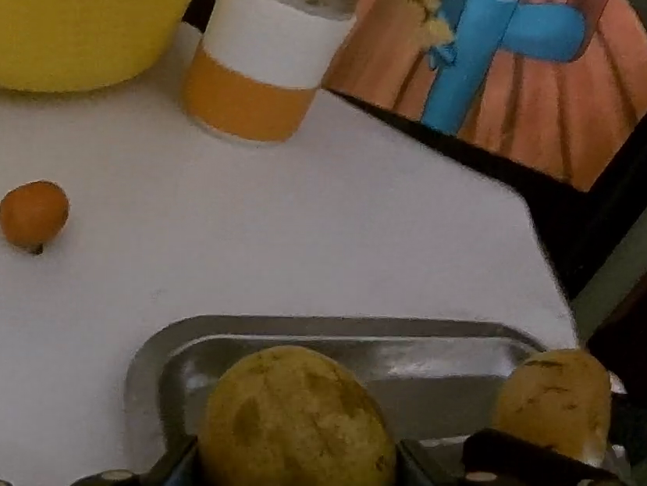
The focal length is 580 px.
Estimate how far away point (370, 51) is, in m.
0.681
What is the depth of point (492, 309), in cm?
32.0
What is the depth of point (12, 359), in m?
0.181
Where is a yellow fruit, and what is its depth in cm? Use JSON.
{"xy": [295, 447], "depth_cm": 13.2}
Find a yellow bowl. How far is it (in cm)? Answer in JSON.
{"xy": [13, 17], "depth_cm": 22.9}
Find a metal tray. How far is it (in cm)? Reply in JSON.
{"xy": [434, 377], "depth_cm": 24.9}
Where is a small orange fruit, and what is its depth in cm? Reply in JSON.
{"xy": [30, 211], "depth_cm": 20.5}
